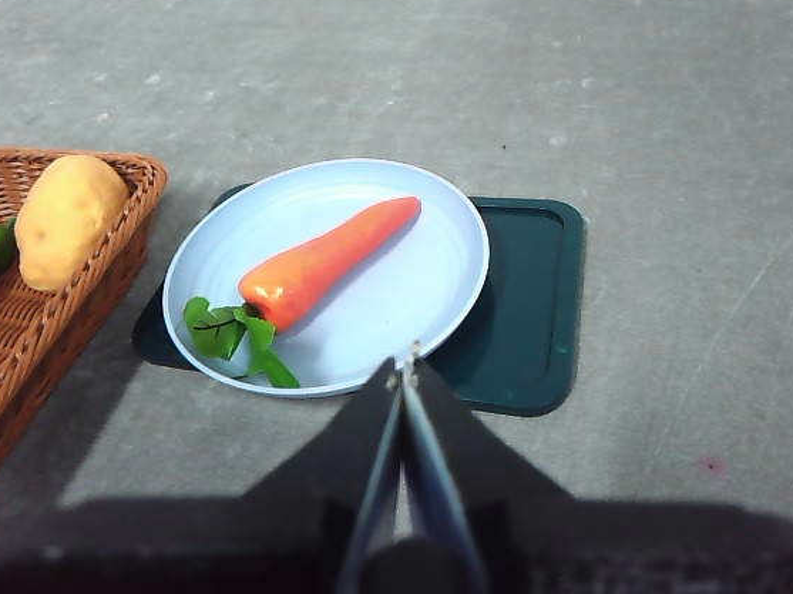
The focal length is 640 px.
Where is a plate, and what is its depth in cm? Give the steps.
Position in the image: (415, 288)
Opposite edges: (178, 347), (472, 205)
Size in pixels = √((472 - 178)² + (347 - 205)²) = 326 px
Physical size ≈ 19.8 cm
Depth = focal length × physical size / size in pixels = 640 × 19.8 / 326 = 38.9 cm
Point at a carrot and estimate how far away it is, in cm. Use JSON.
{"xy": [285, 287], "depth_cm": 36.7}
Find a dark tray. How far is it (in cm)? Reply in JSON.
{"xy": [507, 359], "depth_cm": 36.3}
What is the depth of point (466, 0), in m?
0.707
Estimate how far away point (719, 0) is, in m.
0.634
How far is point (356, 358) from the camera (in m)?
0.371
